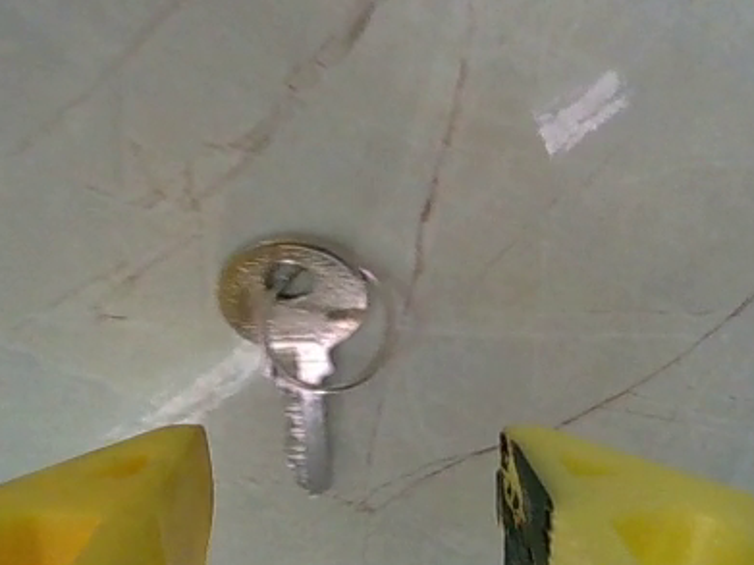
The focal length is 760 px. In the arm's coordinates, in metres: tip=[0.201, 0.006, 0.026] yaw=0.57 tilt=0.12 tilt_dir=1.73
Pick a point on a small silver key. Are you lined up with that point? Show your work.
Small silver key: pixel (297, 328)
Where the gripper would land: (347, 382)
Error right in the picture ≈ -0.007 m
Error up in the picture ≈ 0.010 m
Picture right, in the arm's axes = (cos(yaw), sin(yaw)) = (cos(0.57), sin(0.57)) = (0.842, 0.540)
Picture up, in the arm's axes = (-sin(yaw), cos(yaw)) = (-0.540, 0.842)
Move = error right × picture right + error up × picture up = -0.007 × (0.842, 0.540) + 0.010 × (-0.540, 0.842) = (-0.011, 0.005) m
Goal = tip + move = (0.201, 0.006) + (-0.011, 0.005) = (0.190, 0.011) m
Length of the move = √((-0.011)² + 0.005²) = 0.012 m
Lined up (within 0.02 m)? 0.012 < 0.02, so yes
